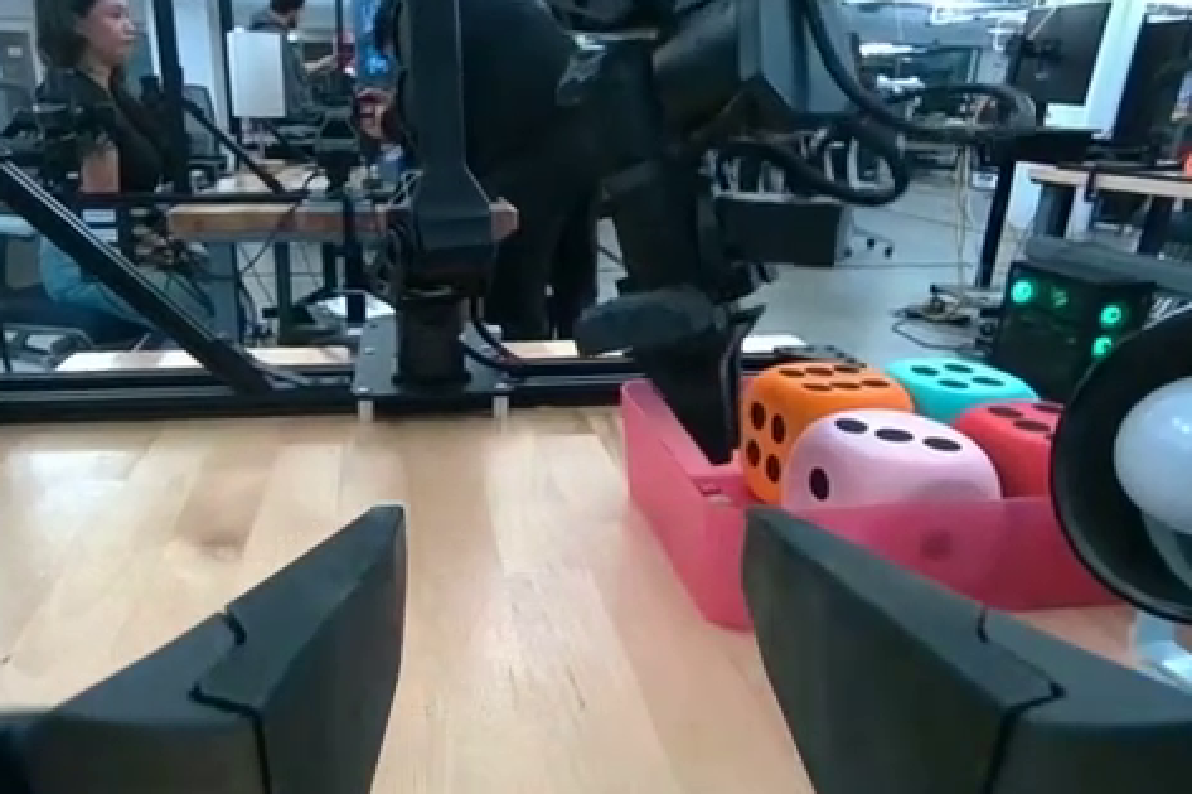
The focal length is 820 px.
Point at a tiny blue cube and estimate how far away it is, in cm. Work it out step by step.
Location: (951, 384)
Opposite edges: (905, 390), (1031, 390)
Size in pixels = 1031 - 905 = 126 px
Physical size: about 7.2 cm
Depth = focal length * physical size / size in pixels = 820 * 7.2 / 126 = 46.9 cm
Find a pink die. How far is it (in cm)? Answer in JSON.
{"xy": [873, 457], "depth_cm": 39.2}
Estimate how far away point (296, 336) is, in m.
3.002
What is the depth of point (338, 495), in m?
0.521
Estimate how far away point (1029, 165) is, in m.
3.530
